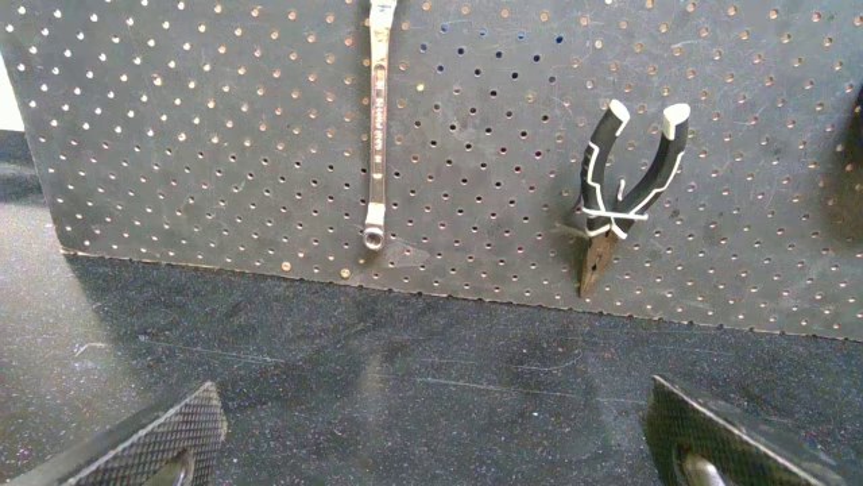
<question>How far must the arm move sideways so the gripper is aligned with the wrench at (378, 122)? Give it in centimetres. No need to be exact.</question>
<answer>5 centimetres to the left</answer>
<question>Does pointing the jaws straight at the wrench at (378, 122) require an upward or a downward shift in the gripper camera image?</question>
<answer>up</answer>
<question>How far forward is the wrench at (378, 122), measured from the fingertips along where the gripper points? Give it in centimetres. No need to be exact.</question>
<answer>25 centimetres</answer>
